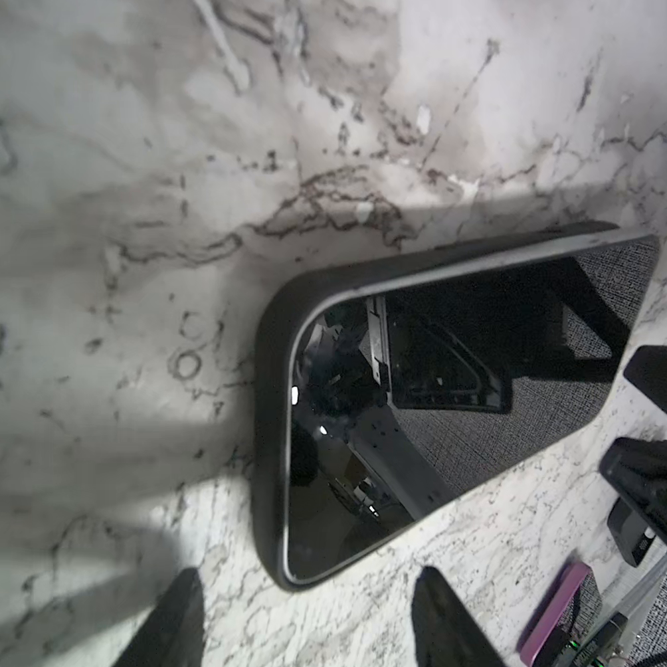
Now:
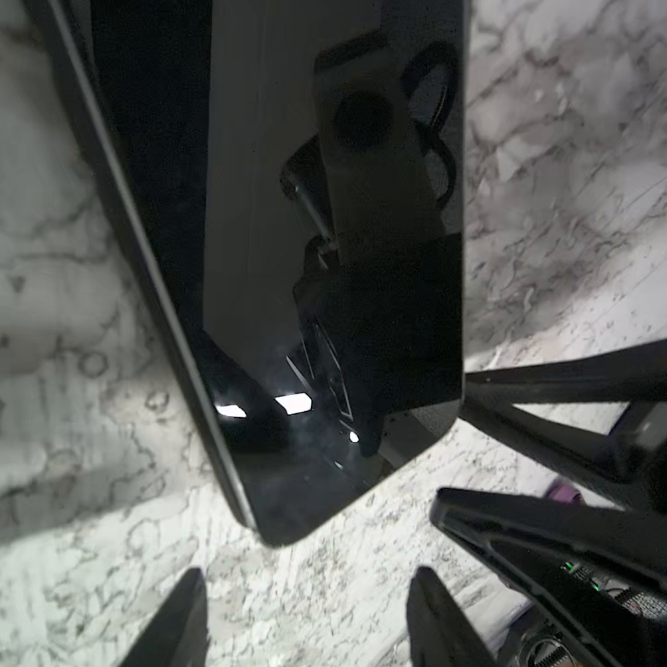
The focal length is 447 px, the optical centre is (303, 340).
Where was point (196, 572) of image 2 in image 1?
on the gripper
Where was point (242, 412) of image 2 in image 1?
moved
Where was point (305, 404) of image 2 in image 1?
moved
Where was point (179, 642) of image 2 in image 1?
on the gripper
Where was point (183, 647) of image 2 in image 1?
on the gripper
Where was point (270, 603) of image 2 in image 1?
out of view
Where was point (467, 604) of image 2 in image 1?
out of view
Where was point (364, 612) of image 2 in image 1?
out of view
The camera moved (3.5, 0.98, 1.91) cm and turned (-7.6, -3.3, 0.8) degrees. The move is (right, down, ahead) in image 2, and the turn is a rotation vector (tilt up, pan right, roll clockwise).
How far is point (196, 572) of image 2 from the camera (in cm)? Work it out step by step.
Same point in image 1: it moves with the camera, so can't triangulate
Depth by eye ≈ 9.0 cm
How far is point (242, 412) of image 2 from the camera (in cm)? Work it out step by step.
Same point in image 1: it moved, so can't triangulate
Depth by eye ≈ 9.7 cm
